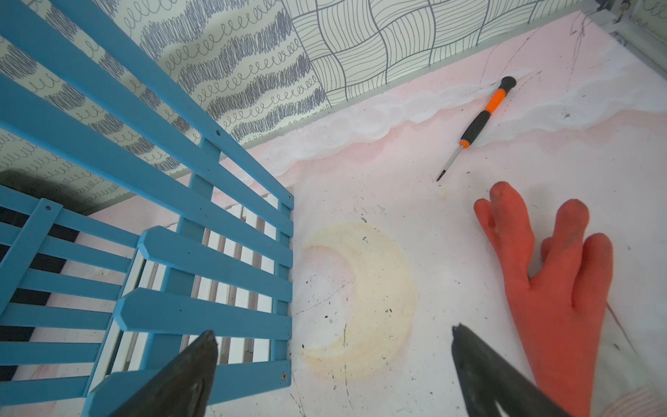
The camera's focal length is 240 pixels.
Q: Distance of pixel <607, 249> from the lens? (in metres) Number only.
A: 0.167
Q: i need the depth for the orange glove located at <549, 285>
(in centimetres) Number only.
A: 17.6
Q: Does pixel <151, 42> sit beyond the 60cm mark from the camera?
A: no
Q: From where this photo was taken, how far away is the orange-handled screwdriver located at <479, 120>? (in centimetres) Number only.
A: 27.2
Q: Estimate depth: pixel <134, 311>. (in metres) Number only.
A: 0.133
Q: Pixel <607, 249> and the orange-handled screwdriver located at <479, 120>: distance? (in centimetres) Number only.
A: 16.0
